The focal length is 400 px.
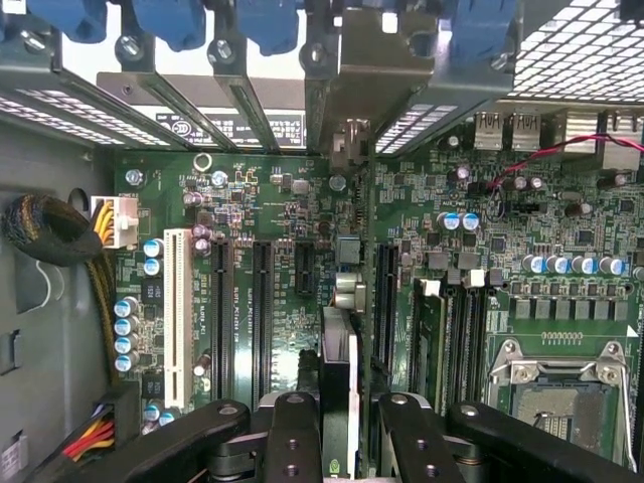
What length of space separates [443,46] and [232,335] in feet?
0.531

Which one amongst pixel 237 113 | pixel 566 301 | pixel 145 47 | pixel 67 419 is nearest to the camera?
pixel 145 47

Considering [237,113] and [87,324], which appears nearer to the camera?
[237,113]

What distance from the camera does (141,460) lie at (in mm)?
75

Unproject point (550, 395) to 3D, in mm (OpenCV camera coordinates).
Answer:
(121, 79, 207)

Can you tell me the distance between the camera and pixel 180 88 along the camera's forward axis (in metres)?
0.100

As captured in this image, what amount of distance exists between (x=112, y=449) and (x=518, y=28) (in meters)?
0.219

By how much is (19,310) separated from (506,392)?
0.224 meters

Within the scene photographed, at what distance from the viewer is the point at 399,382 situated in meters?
0.205

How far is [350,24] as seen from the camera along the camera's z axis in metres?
0.086

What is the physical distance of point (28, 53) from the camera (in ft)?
0.279

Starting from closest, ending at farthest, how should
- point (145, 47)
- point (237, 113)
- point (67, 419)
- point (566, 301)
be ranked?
1. point (145, 47)
2. point (237, 113)
3. point (67, 419)
4. point (566, 301)

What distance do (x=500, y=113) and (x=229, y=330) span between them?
16.5 centimetres

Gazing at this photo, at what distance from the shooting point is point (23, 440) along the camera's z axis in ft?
0.485

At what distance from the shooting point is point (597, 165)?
175mm

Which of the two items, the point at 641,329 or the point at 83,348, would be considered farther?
the point at 641,329

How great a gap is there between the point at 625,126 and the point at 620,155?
13mm

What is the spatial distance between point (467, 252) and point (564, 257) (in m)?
0.052

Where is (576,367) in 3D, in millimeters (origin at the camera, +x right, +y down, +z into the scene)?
(134, 64, 206)

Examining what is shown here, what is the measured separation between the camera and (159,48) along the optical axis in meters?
0.086

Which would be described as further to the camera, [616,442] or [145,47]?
[616,442]

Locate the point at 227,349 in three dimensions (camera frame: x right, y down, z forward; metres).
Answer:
(-0.047, 0.052, 0.200)

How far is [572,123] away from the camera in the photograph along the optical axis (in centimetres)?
17.0
